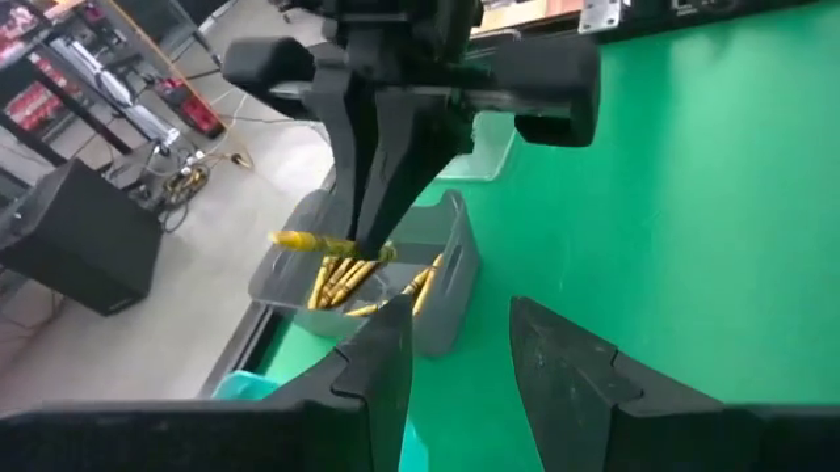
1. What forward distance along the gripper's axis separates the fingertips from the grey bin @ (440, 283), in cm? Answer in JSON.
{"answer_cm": 21}
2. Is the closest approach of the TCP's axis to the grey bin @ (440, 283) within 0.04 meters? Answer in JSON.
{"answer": false}
